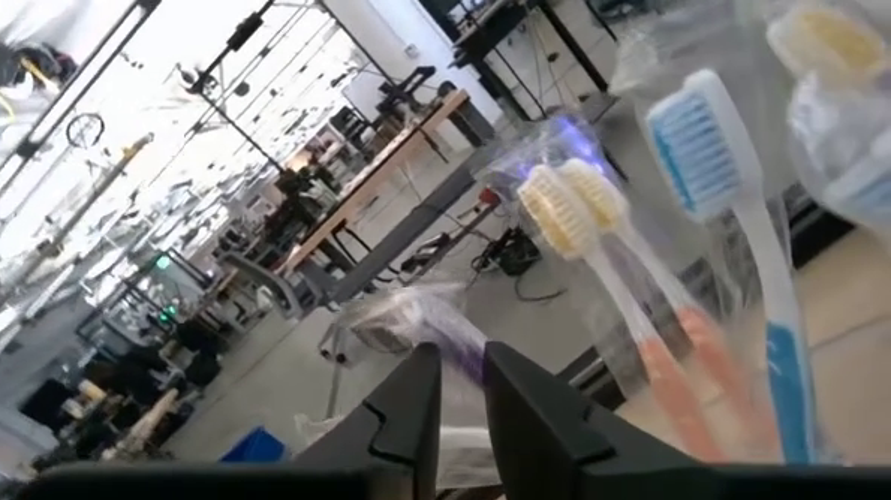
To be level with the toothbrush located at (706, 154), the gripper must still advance 0.8 inches.
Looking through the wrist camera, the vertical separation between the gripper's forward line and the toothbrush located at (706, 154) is 1.7 inches up.
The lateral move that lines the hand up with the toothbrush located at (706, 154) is 2.3 inches right.
